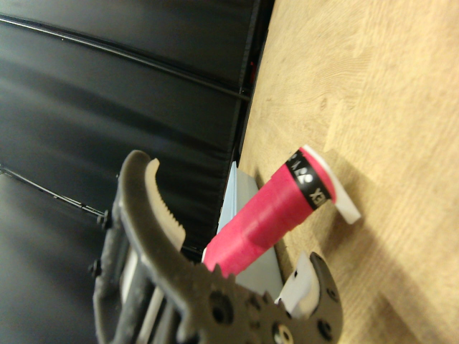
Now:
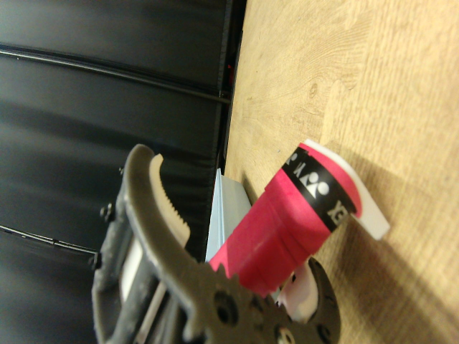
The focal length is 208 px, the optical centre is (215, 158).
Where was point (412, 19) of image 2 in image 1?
[398, 63]
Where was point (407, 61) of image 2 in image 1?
[390, 95]
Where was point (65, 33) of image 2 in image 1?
[100, 24]
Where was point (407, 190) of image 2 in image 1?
[377, 191]
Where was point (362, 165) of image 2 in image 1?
[350, 170]
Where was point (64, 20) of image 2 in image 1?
[99, 12]
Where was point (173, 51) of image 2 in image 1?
[198, 46]
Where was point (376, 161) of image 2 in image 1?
[360, 169]
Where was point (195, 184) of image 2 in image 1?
[209, 174]
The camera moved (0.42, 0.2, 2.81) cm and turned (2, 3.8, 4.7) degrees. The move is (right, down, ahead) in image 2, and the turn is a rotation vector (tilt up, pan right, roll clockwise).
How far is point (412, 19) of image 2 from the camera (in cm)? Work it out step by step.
Same point in image 1: (398, 63)
Lens distortion: too large to triangulate
Depth ≈ 6.6 cm
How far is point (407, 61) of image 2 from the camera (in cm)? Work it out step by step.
Same point in image 1: (390, 95)
Lens distortion: too large to triangulate
Depth ≈ 6.7 cm
